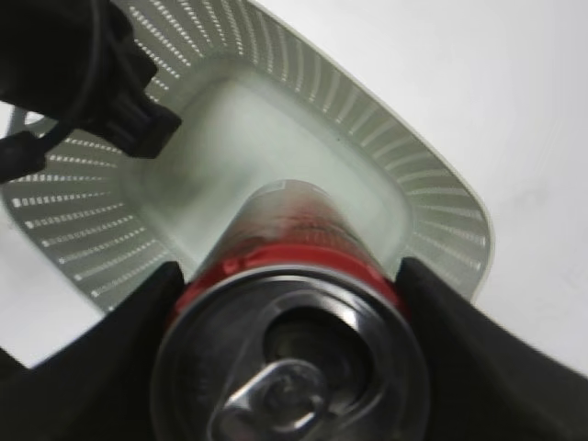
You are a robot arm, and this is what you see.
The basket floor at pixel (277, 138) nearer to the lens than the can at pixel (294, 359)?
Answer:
No
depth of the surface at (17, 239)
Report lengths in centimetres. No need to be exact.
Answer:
Approximately 34 cm
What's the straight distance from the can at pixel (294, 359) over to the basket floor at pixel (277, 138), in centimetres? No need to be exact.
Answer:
Approximately 28 cm
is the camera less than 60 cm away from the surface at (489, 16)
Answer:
Yes
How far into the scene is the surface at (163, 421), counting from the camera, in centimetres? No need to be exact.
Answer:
Approximately 9 cm
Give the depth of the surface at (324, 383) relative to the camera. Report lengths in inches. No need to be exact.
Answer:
Approximately 3 in
